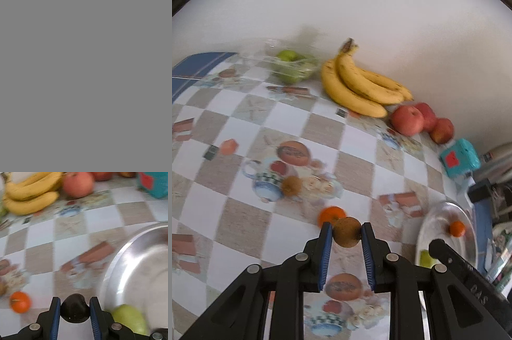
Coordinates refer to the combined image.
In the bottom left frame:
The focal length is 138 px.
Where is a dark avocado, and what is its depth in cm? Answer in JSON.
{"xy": [74, 310], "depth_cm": 11.2}
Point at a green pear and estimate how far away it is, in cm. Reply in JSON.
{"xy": [131, 321], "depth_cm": 13.1}
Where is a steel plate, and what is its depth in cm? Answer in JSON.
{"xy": [121, 255], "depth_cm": 17.3}
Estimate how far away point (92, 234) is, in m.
0.23
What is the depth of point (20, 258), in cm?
26.9
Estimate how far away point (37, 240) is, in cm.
27.2
